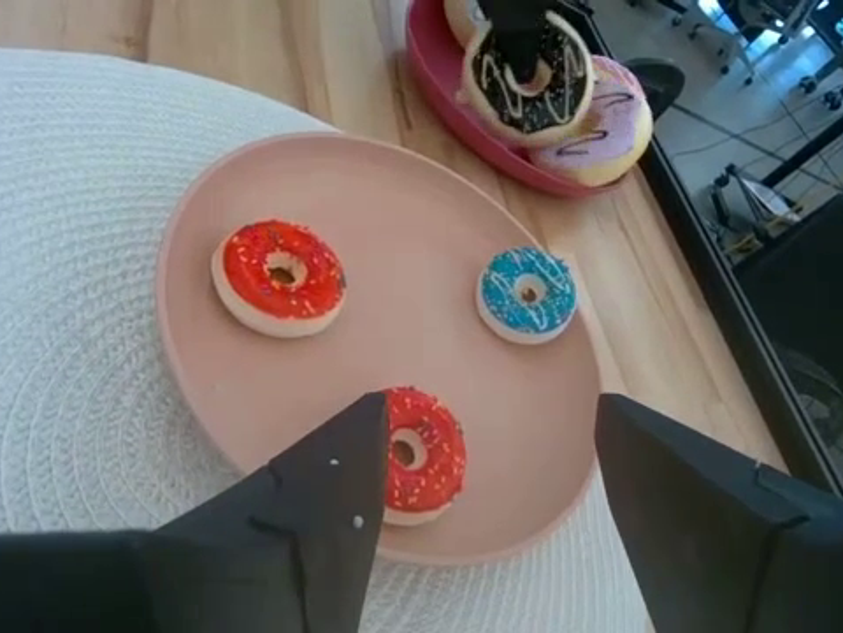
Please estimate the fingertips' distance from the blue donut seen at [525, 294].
169 mm.
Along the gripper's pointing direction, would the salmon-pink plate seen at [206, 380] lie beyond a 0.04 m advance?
Yes.
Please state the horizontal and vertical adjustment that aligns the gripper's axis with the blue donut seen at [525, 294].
Right: 26 mm, then down: 28 mm.
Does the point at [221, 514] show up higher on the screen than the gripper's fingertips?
No.
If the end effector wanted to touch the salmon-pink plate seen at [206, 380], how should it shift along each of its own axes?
Left: 90 mm, then down: 28 mm, then forward: 73 mm.
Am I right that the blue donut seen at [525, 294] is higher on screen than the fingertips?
Yes.
